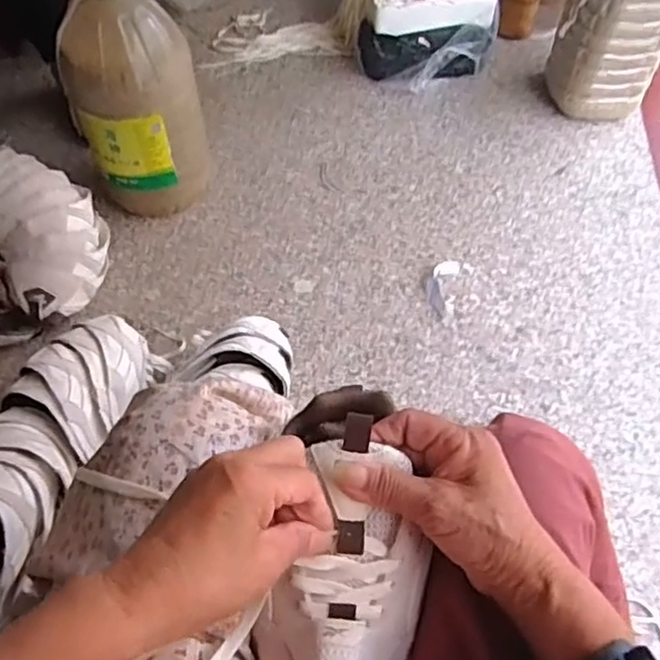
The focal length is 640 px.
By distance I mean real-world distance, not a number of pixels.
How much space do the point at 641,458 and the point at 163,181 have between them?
2.902 feet

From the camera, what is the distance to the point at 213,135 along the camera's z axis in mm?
1348

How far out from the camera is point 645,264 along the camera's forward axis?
1.14 metres

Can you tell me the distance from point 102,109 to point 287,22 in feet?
2.52

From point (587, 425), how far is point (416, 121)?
0.75 metres

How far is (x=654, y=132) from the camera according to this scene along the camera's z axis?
1391 mm

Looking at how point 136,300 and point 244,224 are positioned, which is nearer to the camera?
point 136,300

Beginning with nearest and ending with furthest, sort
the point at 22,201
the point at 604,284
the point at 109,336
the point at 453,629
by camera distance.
1. the point at 453,629
2. the point at 109,336
3. the point at 22,201
4. the point at 604,284

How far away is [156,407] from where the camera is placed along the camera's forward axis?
43.2cm

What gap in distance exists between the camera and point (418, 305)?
3.512 ft

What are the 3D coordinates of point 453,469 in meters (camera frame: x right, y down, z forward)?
(0.069, 0.078, 0.359)

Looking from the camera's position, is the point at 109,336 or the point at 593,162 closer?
the point at 109,336

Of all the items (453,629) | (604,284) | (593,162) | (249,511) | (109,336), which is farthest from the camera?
(593,162)

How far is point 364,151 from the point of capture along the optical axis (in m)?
1.32

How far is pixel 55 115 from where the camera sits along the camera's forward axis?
1.40m

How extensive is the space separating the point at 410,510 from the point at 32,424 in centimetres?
62.0

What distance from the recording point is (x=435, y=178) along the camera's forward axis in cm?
127.4

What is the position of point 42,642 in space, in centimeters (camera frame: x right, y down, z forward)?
(-12.1, 13.2, 26.4)

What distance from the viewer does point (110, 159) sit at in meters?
1.09

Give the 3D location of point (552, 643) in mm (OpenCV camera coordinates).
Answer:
(111, 157, 316)

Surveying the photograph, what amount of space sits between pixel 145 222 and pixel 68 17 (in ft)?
1.13

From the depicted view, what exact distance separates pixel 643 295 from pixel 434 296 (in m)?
0.35

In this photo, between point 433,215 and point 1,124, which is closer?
point 433,215
